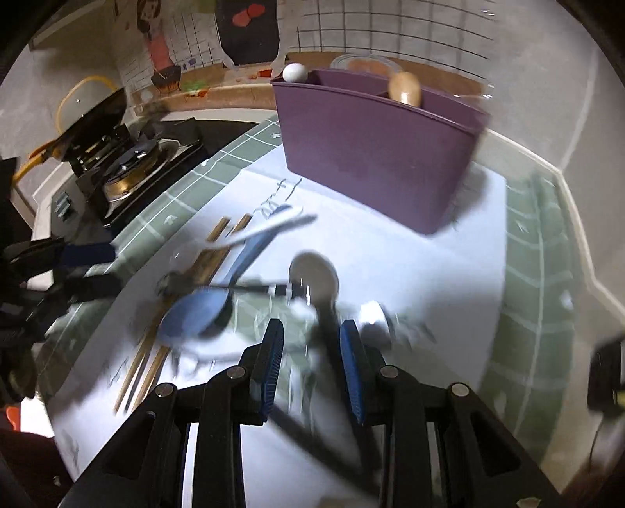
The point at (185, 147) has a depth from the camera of 31.2 centimetres.
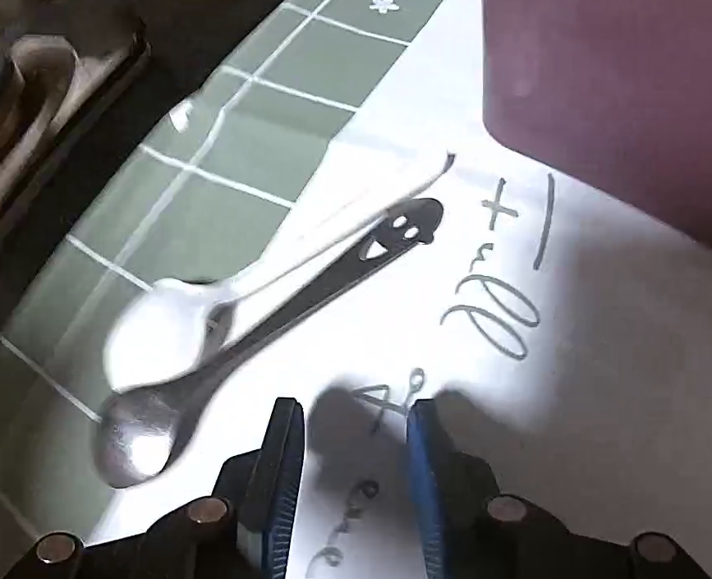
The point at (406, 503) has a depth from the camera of 12.2 centimetres.
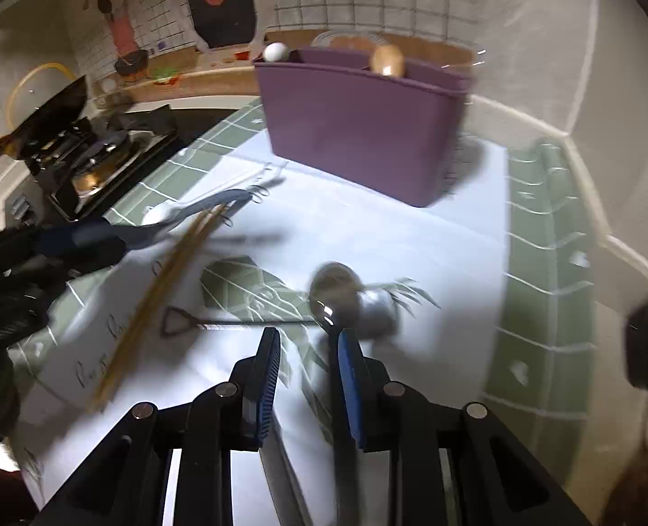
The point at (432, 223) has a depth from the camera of 21.6 centimetres.
